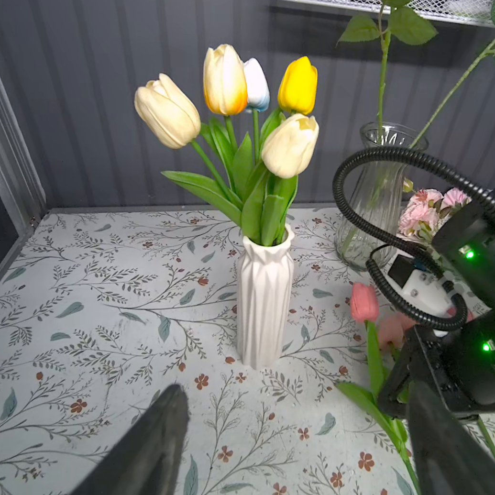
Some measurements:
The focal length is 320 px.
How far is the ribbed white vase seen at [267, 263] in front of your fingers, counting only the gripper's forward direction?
19 cm
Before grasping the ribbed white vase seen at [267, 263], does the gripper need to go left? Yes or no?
yes
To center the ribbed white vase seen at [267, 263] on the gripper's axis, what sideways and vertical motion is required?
left: 3 cm and down: 9 cm
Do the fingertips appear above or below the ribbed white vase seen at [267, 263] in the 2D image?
below
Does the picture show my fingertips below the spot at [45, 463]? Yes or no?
no
